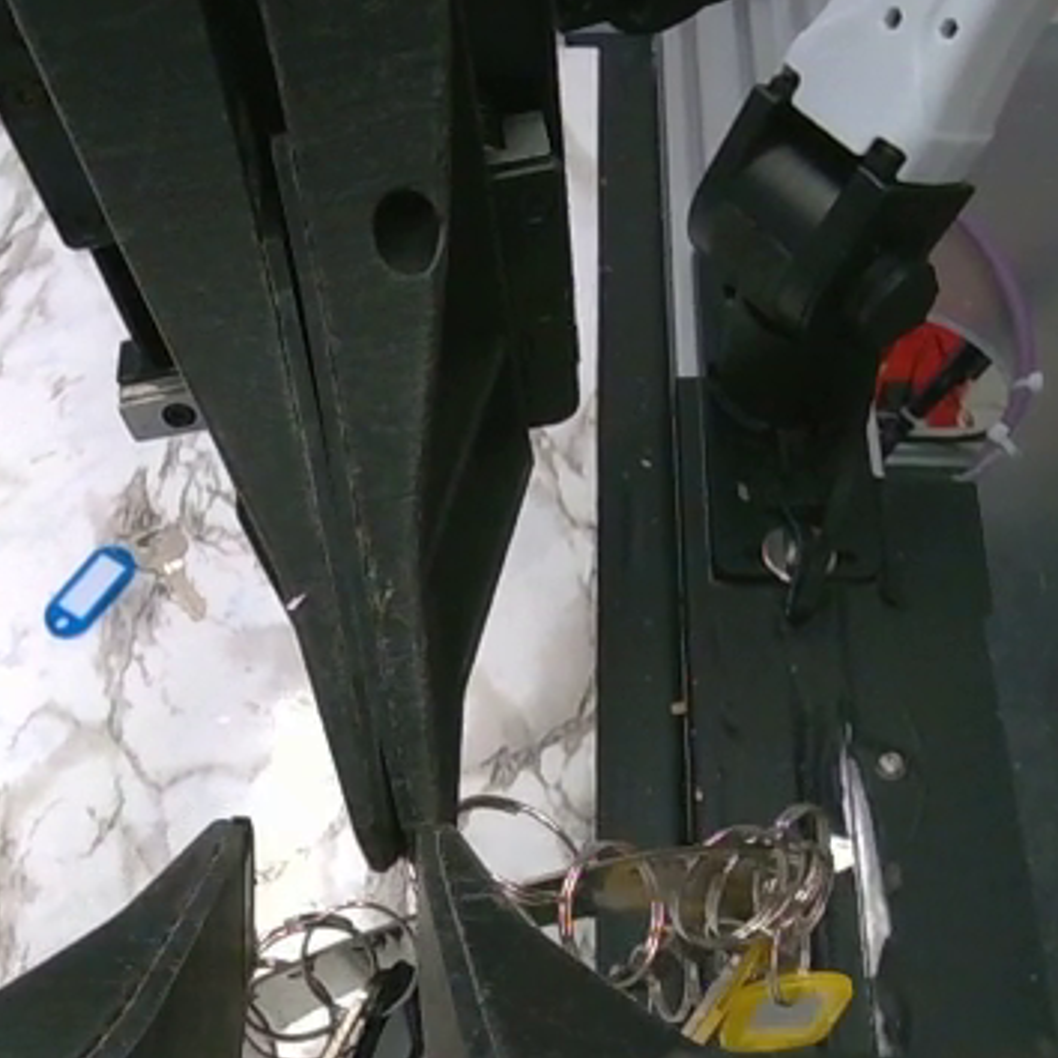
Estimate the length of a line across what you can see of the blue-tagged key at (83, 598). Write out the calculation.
Physical size ~ 4.8 cm
Opposite edges: (53, 633), (126, 550)
Apparent size = sqrt((126 - 53)**2 + (633 - 550)**2) = 111 px
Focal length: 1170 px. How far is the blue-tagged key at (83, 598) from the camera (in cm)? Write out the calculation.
Depth = focal length * physical size / apparent size = 1170 * 4.8 / 111 = 50.6 cm
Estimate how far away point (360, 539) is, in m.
0.147
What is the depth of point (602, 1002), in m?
0.088
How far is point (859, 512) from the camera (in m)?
0.500
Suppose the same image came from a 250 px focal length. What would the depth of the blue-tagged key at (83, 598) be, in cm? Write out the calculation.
Depth = focal length * physical size / apparent size = 250 * 4.8 / 111 = 10.8 cm
